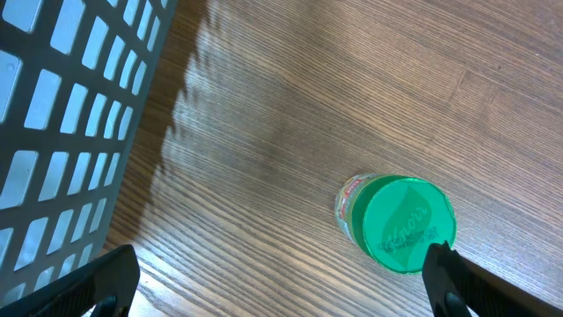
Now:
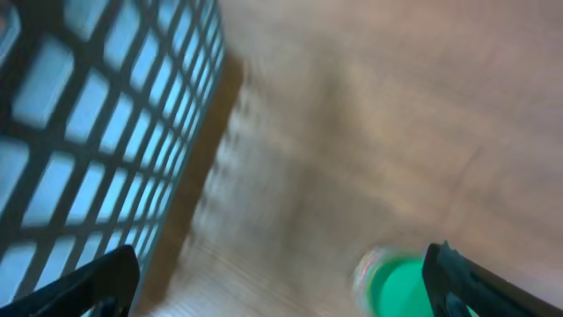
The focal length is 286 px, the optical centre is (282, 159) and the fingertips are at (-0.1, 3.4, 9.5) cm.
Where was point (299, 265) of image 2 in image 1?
[279, 193]
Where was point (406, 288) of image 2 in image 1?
[389, 208]
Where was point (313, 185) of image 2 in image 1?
[293, 107]
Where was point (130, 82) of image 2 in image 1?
out of view
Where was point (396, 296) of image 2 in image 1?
[380, 216]
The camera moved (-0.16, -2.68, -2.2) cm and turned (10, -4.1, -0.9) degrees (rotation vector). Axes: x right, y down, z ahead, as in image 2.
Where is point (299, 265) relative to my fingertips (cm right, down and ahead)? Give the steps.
Same point in image 1: (279, 193)
Lens distortion: small
Without the rotation = (279, 193) rotated by (-10, 4.1, 0.9) degrees = (299, 245)
Parallax in y = 245 - 265 = -20 px
Pixels from centre = 245 - 159 = 86 px
Depth = (focal length · move down - pixels from centre · move ahead) / parallax = (286 · (-2.68) - 86 · (-2.2)) / (-20) = (-766.48 - (-189.2)) / (-20) = -577.28 / (-20) = 28.9 cm
Right of the camera = (x - centre x) · depth / focal length = (299 - 282) · 28.9 / 286 = 1.7 cm
Down from the camera = (y - centre y) · depth / focal length = (265 - 159) · 28.9 / 286 = 10.7 cm
From the fingertips = (right, down, depth) - fingertips = (1.7, 10.7, 28.9) - (-0.1, 3.4, 9.5) = (1.8, 7.3, 19.4) cm
Between the fingers? no
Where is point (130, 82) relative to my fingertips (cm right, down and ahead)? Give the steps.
Same point in image 1: out of view, so can't triangulate
Depth by eye ≈ 14.5 cm
Right of the camera = (x - centre x) · depth / focal length = (130 - 282) · 14.5 / 286 = -7.7 cm
Down from the camera = (y - centre y) · depth / focal length = (82 - 159) · 14.5 / 286 = -3.9 cm
From the fingertips = (right, down, depth) - fingertips = (-7.7, -3.9, 14.5) - (-0.1, 3.4, 9.5) = (-7.6, -7.3, 5.0) cm
Between the fingers? no
